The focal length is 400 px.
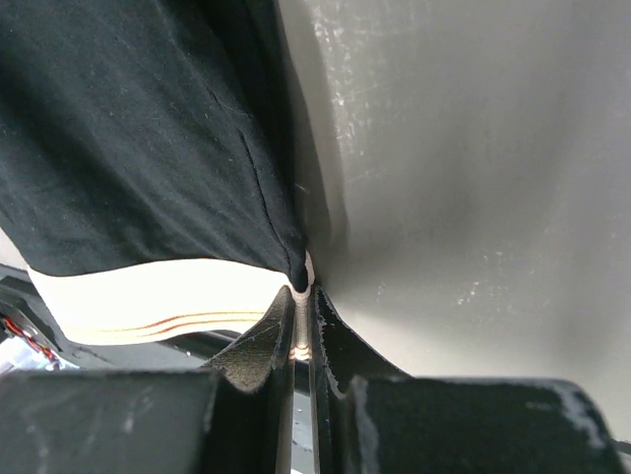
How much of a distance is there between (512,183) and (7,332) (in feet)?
1.75

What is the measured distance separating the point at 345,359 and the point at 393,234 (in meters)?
0.05

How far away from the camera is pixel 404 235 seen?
0.11 metres

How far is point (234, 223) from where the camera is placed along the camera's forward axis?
13.2cm

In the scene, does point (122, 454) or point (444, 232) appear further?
point (444, 232)

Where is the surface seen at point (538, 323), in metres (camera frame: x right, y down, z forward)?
(0.062, 0.024, 0.111)

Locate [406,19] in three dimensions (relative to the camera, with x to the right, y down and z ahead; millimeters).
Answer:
(18, -43, 78)

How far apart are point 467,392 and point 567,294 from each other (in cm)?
8.5

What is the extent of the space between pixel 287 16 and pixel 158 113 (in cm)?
5.3

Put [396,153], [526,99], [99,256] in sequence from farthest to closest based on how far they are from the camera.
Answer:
[99,256] → [396,153] → [526,99]

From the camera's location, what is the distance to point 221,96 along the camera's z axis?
0.10 metres

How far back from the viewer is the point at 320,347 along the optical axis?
8.9 centimetres

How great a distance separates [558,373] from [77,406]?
0.13 meters

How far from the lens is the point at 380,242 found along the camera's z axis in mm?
119

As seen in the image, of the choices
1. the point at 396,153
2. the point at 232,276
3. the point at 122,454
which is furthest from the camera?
the point at 232,276

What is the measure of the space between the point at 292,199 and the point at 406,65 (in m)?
0.05

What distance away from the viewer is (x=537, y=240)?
0.10 metres

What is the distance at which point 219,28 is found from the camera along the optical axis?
0.09 meters

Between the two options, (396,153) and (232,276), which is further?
(232,276)

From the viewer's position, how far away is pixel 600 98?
0.234 ft

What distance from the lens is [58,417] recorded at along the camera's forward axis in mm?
31

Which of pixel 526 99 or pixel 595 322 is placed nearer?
pixel 526 99

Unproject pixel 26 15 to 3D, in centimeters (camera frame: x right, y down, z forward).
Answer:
(-8.9, -6.8, 12.1)
